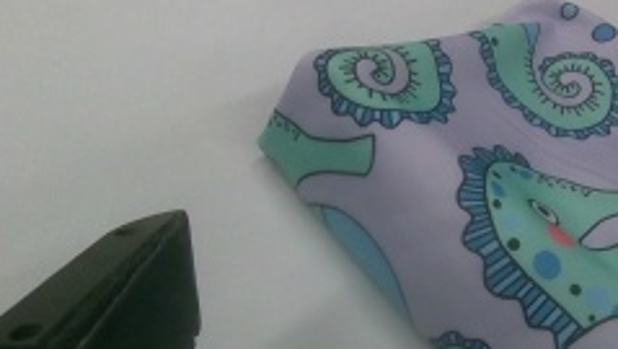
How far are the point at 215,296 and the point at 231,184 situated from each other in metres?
0.035

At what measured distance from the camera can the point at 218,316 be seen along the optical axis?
139mm

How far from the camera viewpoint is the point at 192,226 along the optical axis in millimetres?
154

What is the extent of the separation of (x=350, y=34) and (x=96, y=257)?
0.152m

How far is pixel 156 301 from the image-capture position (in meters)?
0.082

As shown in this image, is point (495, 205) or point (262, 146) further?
point (262, 146)

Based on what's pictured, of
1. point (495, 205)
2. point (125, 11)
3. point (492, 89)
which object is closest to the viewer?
point (495, 205)

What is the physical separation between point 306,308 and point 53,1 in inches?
5.57

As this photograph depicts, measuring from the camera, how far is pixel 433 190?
12.9cm

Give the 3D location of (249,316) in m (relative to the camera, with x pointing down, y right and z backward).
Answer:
(0.035, -0.014, -0.139)

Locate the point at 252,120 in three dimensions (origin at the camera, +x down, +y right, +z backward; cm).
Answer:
(-1.7, -1.7, -17.9)

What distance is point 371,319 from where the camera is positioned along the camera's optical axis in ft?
0.460

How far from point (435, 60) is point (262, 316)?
86 mm

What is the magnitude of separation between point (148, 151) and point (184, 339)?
0.088 meters

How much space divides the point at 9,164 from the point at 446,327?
0.123 m

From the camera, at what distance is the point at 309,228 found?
0.156 meters

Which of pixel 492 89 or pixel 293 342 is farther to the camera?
pixel 492 89

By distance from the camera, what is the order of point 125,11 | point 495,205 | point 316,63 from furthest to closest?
1. point 125,11
2. point 316,63
3. point 495,205

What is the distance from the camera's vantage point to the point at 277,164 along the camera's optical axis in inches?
6.44

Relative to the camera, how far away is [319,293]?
14.4cm

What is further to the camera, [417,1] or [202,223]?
[417,1]

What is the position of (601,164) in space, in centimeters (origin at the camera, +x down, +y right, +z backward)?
(-0.3, 8.8, -15.9)

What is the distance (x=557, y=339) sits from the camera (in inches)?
4.35
